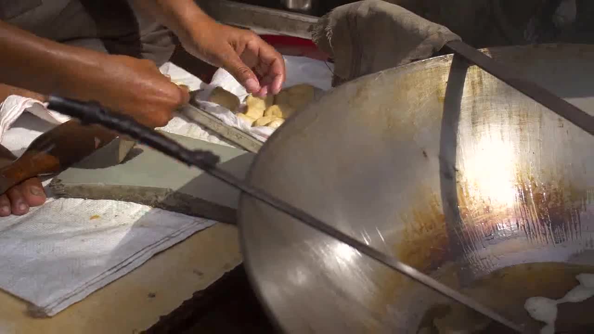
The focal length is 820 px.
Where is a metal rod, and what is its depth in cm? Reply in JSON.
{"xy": [254, 192], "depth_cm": 70.1}
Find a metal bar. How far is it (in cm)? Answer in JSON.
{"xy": [221, 128], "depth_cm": 115.7}
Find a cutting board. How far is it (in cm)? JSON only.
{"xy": [159, 181], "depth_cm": 103.8}
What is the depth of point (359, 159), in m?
0.880
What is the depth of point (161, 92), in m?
1.023
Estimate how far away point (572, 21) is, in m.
1.211
